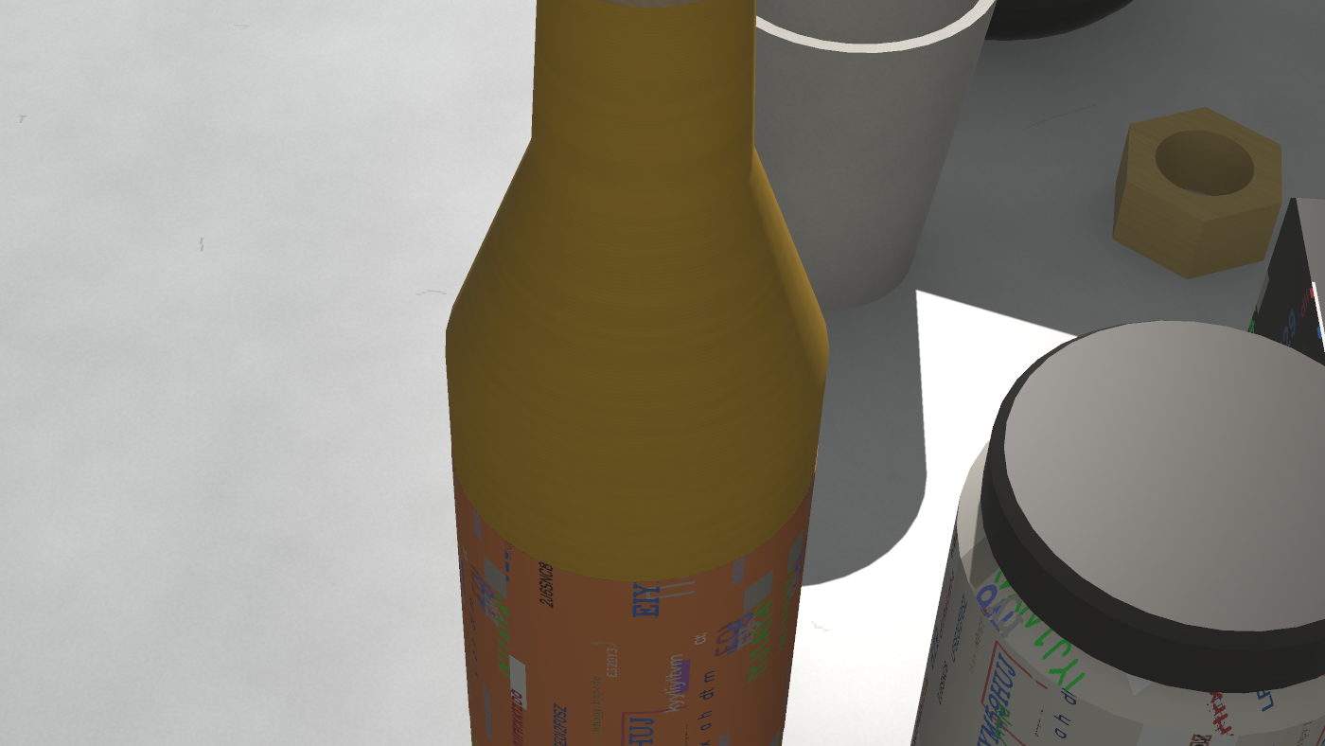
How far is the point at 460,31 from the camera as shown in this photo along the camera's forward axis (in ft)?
2.002

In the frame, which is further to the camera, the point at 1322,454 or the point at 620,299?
the point at 1322,454

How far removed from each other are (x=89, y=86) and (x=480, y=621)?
282mm

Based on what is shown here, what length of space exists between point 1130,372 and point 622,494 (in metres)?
0.091

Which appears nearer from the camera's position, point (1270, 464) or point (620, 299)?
point (620, 299)

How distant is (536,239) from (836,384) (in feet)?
0.731

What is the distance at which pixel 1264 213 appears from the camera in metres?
0.541

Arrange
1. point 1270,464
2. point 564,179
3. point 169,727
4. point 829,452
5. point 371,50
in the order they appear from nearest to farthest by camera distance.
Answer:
point 564,179
point 1270,464
point 169,727
point 829,452
point 371,50

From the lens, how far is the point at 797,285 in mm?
325

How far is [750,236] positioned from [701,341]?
17 millimetres

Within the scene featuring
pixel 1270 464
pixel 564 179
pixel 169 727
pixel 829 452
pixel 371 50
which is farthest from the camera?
pixel 371 50

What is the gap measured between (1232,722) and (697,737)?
9.1 cm

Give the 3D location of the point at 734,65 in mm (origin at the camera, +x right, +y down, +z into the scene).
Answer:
(10, -41, 289)

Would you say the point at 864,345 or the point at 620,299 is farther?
the point at 864,345

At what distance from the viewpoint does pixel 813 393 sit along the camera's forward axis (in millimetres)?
331

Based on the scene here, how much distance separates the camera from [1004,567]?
0.341 m

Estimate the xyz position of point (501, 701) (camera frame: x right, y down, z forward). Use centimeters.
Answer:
(-2.8, 5.7, 37.8)

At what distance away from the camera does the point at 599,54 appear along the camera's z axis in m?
0.282

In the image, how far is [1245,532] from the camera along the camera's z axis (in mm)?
333

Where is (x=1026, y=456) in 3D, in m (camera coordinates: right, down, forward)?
(0.057, 0.013, 0.342)

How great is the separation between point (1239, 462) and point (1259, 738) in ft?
0.141

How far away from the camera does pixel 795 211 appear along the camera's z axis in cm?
51.2

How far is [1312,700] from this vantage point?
0.333m
